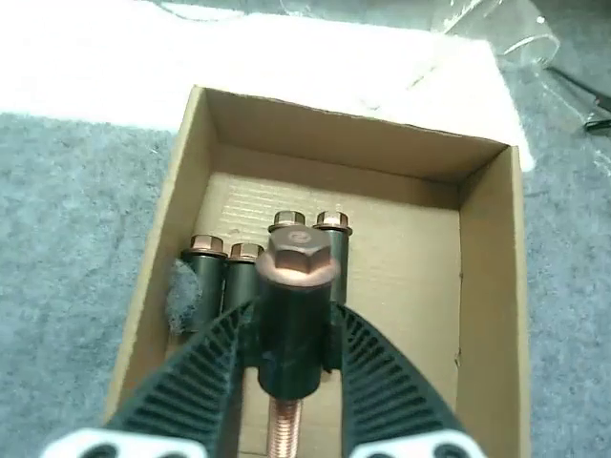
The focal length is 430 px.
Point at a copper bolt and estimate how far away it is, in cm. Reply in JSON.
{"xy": [284, 412], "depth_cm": 12.1}
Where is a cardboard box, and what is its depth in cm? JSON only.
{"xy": [431, 199], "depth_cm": 23.7}
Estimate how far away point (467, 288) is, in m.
0.22
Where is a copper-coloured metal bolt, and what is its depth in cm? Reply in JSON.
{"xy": [283, 217], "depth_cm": 20.4}
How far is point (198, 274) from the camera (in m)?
0.19
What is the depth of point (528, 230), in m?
0.24
